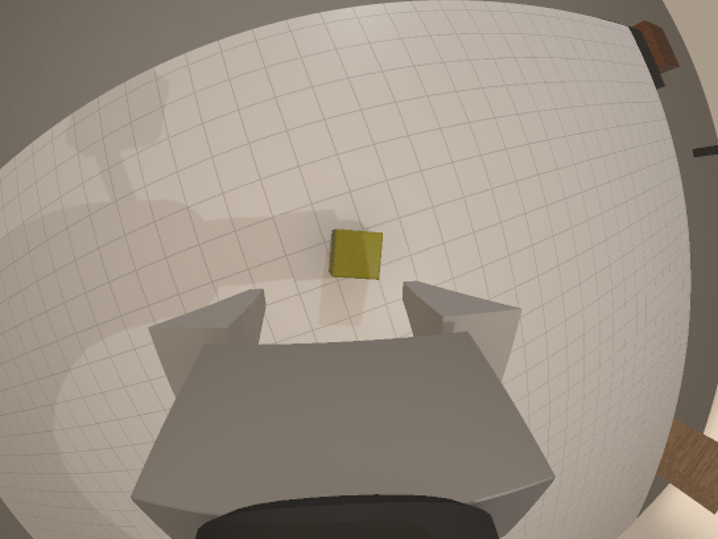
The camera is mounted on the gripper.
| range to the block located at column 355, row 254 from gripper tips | 5.0 cm |
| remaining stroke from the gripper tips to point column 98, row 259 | 6.1 cm |
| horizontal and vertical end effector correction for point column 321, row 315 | Left 0.8 cm; down 4.9 cm |
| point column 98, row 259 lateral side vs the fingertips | Left |
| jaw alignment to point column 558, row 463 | Right 29.5 cm; down 26.7 cm |
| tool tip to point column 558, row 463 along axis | 2.2 cm |
